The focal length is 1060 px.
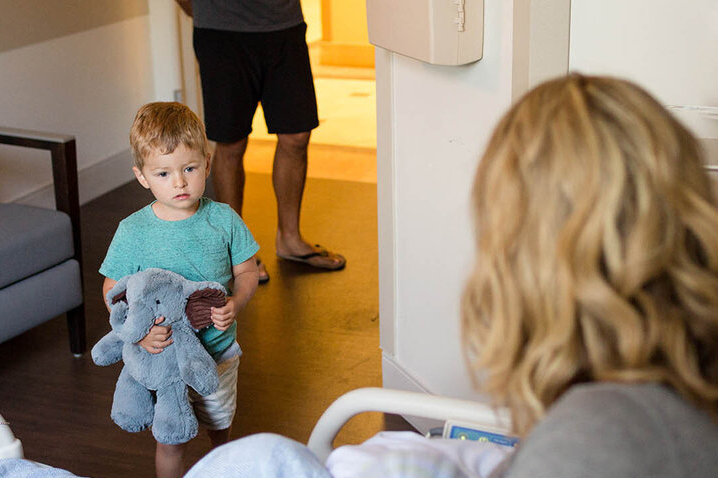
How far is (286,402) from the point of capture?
3093mm

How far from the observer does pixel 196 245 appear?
88.5 inches

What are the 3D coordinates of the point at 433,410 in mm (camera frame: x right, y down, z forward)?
(115, 264, 1622)

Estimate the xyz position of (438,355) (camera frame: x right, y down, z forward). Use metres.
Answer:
(0.22, 0.32, 2.85)

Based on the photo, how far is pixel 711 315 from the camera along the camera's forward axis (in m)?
0.98

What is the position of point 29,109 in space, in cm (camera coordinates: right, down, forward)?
(-142, -56, 464)

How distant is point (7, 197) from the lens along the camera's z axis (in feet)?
14.8

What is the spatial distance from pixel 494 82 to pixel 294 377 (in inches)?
49.8

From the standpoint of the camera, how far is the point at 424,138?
8.98 feet

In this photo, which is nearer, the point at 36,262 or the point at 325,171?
the point at 36,262

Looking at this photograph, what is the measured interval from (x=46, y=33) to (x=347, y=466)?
3671 millimetres

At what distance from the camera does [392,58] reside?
2.82 metres

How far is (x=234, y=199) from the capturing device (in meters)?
4.10

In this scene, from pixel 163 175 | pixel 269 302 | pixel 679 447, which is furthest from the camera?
pixel 269 302

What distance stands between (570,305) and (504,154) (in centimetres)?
16

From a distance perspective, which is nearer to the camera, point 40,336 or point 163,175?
point 163,175

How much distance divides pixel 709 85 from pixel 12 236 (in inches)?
79.9

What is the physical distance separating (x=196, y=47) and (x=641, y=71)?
2178mm

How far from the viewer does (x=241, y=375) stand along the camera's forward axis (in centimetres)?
329

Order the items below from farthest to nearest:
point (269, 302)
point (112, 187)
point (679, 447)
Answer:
point (112, 187) > point (269, 302) > point (679, 447)

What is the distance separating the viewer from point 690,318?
99 centimetres

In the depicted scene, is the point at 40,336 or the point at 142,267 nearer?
the point at 142,267

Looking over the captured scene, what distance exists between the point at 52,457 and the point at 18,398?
15.9 inches
